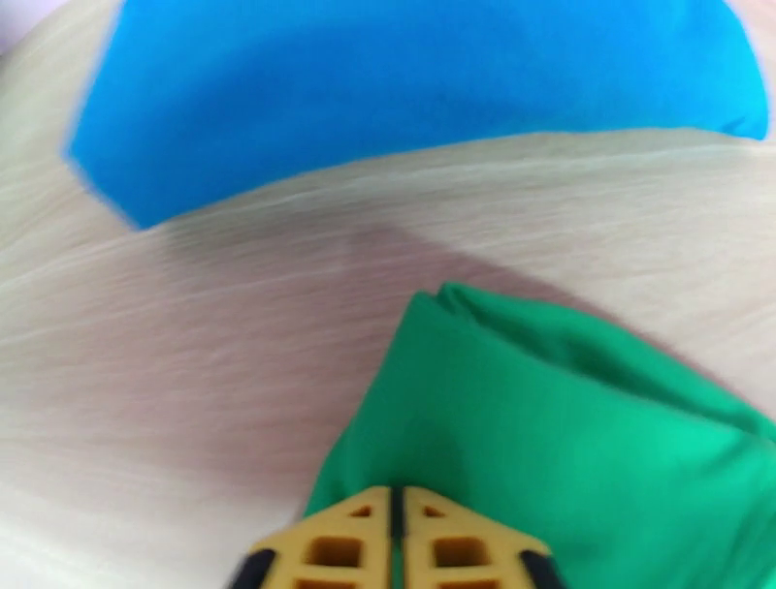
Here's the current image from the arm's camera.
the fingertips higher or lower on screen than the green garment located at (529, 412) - Lower
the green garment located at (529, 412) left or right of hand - Right
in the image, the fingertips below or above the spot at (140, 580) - Above
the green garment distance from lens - 105mm
